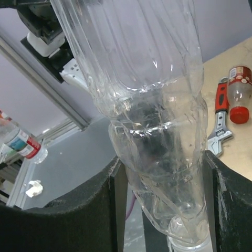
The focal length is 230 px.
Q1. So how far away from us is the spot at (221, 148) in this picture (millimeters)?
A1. approximately 422 millimeters

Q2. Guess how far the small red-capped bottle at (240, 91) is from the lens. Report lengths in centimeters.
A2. approximately 44.9 centimeters

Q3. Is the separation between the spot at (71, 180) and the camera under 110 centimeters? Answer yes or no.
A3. yes

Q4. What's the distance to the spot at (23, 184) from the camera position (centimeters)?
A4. approximately 72.6 centimeters

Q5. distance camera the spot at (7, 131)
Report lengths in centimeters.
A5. approximately 72.4 centimeters

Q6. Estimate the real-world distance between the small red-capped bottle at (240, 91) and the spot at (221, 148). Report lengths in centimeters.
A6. approximately 13.0 centimeters

